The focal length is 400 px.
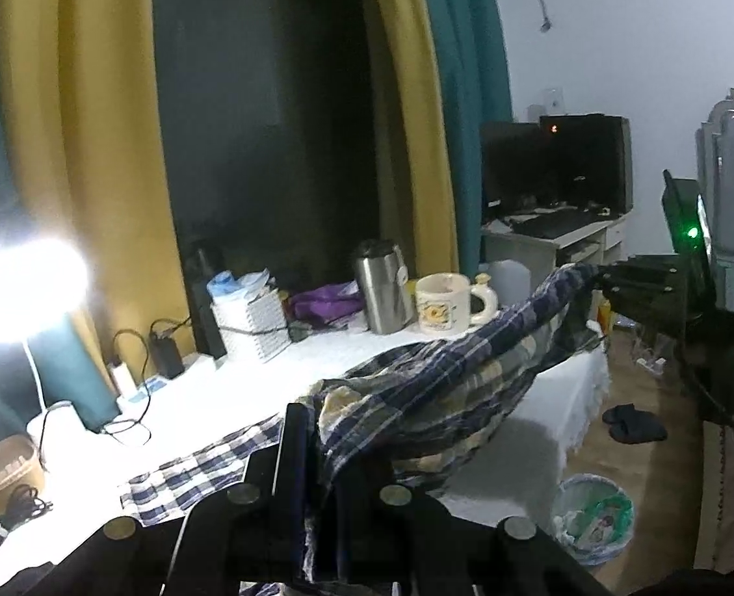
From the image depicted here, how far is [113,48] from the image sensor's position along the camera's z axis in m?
0.434

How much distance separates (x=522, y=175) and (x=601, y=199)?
0.454 metres

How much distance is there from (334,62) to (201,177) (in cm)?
48.9

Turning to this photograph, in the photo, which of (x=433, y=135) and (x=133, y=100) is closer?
(x=133, y=100)

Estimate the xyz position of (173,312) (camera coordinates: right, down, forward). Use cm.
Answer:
(-34.1, 2.3, 64.8)

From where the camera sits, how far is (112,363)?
0.572 metres

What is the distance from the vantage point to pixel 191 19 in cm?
60.8

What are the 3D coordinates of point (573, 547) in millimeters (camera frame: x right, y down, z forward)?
(521, 587, 736)

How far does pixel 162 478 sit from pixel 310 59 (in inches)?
36.67

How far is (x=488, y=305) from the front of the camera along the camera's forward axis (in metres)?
0.683

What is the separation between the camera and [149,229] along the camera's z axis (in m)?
0.574

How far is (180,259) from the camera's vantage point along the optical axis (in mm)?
652

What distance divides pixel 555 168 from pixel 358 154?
1.267 metres

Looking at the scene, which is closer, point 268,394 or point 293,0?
point 268,394

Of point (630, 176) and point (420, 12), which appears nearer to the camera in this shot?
point (420, 12)

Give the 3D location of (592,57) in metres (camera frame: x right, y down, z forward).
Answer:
(1.228, -1.261, 1.580)

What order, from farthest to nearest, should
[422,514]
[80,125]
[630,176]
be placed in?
1. [630,176]
2. [80,125]
3. [422,514]

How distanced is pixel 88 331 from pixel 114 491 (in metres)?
0.242

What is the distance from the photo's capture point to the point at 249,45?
72.4 centimetres

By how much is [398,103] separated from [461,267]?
0.498 metres

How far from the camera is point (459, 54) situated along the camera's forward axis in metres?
0.975

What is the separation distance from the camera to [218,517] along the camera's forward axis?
0.067 metres

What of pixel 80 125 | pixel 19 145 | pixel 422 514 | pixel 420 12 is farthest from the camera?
pixel 420 12
